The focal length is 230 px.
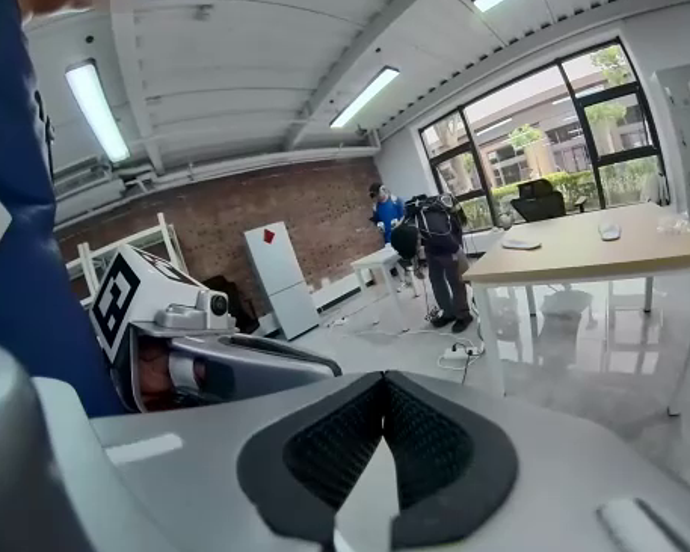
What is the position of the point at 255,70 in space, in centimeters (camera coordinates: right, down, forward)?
(-92.8, -189.1, 165.7)

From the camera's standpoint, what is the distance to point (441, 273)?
1.75 meters

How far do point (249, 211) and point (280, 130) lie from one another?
1271mm

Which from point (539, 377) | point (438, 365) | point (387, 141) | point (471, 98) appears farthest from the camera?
point (387, 141)

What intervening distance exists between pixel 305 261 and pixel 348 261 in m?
0.78

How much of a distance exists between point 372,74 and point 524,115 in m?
2.23

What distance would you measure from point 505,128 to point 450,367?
135.96 inches

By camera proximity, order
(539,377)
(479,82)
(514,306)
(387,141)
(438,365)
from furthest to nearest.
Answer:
(387,141)
(479,82)
(514,306)
(438,365)
(539,377)

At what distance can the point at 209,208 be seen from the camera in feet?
9.75

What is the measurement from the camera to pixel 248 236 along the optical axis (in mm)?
2656

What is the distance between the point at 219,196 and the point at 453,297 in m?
3.26

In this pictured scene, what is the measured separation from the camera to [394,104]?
119.29 inches

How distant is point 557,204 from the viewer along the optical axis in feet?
4.41

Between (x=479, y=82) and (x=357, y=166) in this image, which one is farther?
(x=357, y=166)

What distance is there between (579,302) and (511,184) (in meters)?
2.37

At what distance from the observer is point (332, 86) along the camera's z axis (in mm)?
1994

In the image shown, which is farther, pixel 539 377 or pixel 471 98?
pixel 471 98

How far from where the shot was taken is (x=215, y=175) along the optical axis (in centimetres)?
272.4

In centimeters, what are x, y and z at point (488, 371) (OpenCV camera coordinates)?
(83.3, 59.4, 114.1)

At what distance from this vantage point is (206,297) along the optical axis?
17.3 centimetres

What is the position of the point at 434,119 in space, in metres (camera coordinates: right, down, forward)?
(1.466, -2.744, 3.249)

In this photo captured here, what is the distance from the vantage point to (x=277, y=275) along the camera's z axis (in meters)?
2.83
